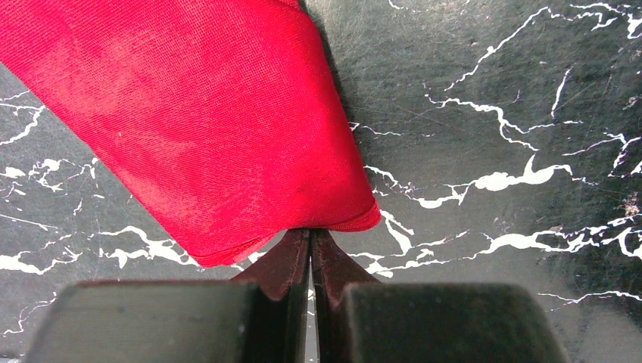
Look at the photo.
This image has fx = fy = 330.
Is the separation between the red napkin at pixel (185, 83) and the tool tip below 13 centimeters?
yep

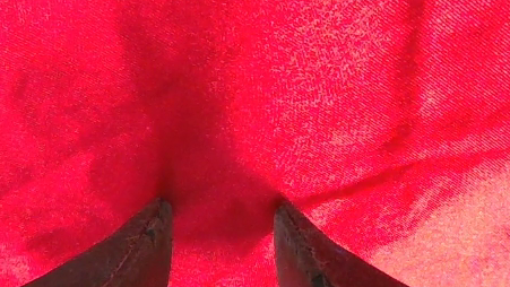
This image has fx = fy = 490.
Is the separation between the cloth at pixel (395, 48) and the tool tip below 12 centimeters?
yep

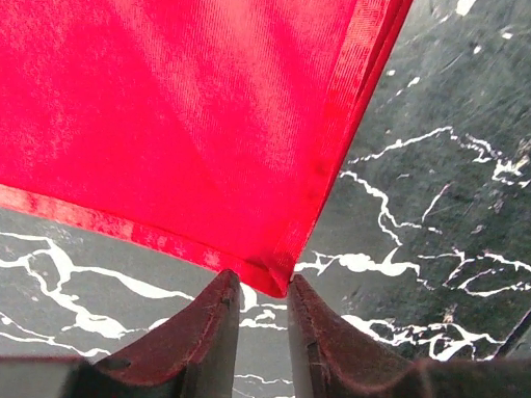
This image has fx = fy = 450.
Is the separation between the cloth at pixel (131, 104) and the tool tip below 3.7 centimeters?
nope

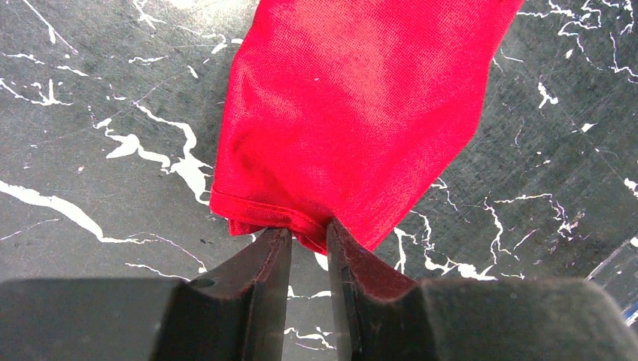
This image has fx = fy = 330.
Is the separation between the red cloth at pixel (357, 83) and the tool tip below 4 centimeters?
nope

